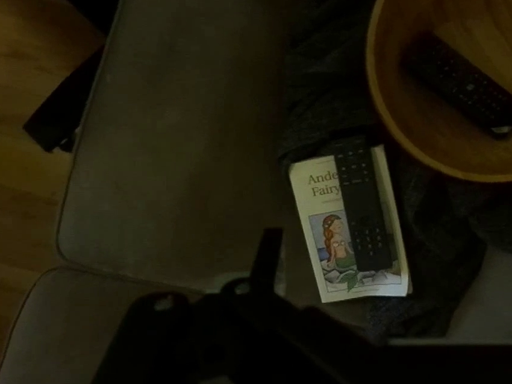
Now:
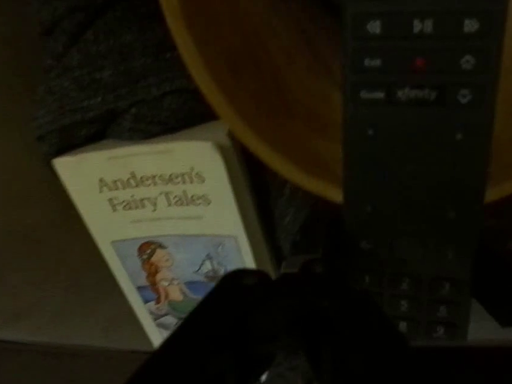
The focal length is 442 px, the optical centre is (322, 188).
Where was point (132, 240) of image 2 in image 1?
[321, 215]
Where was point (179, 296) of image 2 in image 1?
[344, 254]
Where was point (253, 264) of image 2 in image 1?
[389, 229]
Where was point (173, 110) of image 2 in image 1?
[355, 137]
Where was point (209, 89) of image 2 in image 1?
[385, 114]
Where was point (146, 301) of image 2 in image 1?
[321, 260]
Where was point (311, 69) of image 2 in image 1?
[424, 121]
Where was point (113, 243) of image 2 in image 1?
[309, 217]
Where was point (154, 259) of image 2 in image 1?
[331, 227]
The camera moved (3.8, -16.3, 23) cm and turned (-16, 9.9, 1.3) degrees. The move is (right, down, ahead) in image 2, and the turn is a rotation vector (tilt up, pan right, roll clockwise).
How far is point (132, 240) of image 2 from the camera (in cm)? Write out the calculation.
Same point in image 1: (321, 215)
Lens distortion: small
Without the rotation = (321, 215) rotated by (16, -9.9, -1.3) degrees = (242, 90)
Parallax in y = 90 - 240 = -150 px
Pixels from centre = 90 - 188 = -98 px
Depth = (focal length · move down - pixels from centre · move ahead) / parallax = (442 · (-16.3) - (-98) · 23) / (-150) = (-7204.6 - (-2254)) / (-150) = -4950.6 / (-150) = 33.0 cm
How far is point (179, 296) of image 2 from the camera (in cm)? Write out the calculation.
Same point in image 1: (344, 254)
Lens distortion: small
Without the rotation = (344, 254) rotated by (16, -9.9, -1.3) degrees = (267, 130)
Parallax in y = 130 - 296 = -166 px
Pixels from centre = 130 - 188 = -58 px
Depth = (focal length · move down - pixels from centre · move ahead) / parallax = (442 · (-16.3) - (-58) · 23) / (-166) = (-7204.6 - (-1334)) / (-166) = -5870.6 / (-166) = 35.4 cm
